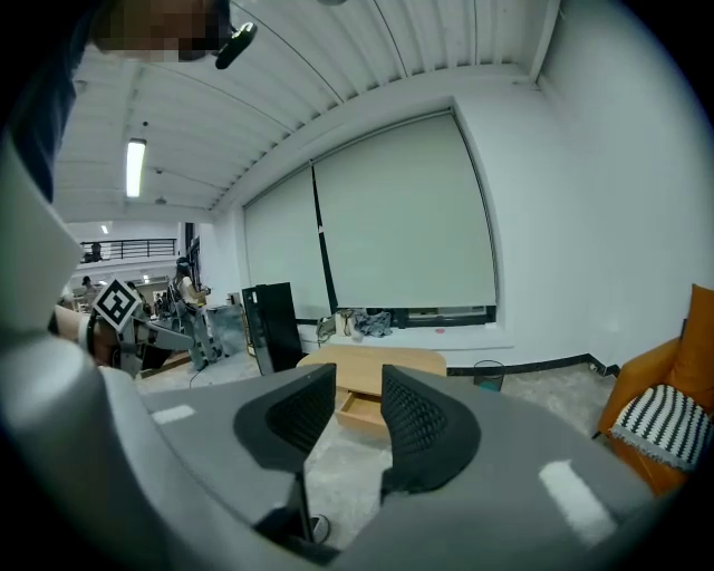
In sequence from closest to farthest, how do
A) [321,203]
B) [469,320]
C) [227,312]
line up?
[469,320] → [321,203] → [227,312]

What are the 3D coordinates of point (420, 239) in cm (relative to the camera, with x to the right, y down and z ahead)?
(54.0, -39.7, 144.8)

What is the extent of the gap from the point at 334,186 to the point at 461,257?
5.061ft

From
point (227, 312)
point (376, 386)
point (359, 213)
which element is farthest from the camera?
point (227, 312)

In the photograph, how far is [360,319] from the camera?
1.574 m

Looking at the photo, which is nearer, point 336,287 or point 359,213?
point 359,213

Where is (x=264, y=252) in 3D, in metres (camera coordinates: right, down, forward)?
(-1.517, -0.486, 2.446)

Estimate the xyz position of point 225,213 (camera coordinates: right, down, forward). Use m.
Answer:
(-2.627, -1.361, 2.636)

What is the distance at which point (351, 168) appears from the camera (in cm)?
165.1

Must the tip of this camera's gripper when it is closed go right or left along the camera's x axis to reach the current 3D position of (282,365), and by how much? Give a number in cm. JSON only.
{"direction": "left", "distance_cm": 78.4}

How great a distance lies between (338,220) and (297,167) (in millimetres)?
1044

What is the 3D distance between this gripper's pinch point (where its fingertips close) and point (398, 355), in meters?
1.076

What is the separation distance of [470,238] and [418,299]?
71.0 cm

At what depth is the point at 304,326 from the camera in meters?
2.265

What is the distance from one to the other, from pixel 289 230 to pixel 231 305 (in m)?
1.735

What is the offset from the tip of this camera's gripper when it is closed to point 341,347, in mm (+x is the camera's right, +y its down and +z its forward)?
(-143, 473, 1213)

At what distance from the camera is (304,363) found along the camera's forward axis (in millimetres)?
1115

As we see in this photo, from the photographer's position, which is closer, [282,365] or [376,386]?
[376,386]

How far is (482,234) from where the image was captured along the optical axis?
119.4cm

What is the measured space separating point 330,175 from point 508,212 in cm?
182.8

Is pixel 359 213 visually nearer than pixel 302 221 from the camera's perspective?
Yes

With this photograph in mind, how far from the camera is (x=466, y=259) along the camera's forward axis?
1.284 m

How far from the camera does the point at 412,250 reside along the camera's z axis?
149.3 centimetres

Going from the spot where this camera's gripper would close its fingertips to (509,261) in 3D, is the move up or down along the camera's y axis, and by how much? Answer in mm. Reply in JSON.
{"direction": "up", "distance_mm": 213}

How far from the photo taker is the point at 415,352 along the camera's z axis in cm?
105.3

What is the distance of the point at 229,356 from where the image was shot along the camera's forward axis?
2188 mm

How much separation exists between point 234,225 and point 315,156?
1908 millimetres
